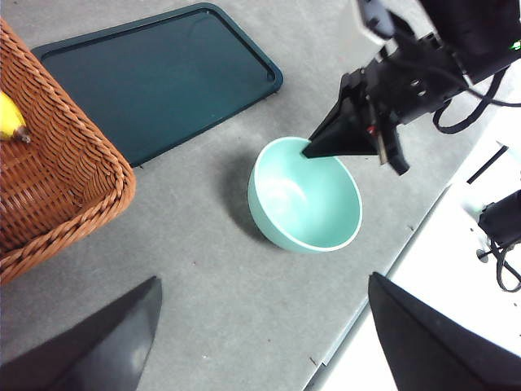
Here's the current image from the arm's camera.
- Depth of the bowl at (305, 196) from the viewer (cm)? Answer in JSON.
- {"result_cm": 41.5}
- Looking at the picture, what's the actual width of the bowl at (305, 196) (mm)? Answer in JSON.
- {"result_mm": 116}
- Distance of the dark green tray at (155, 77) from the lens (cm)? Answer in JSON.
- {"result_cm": 42.5}
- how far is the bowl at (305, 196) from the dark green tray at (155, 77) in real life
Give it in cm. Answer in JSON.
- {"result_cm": 21.9}
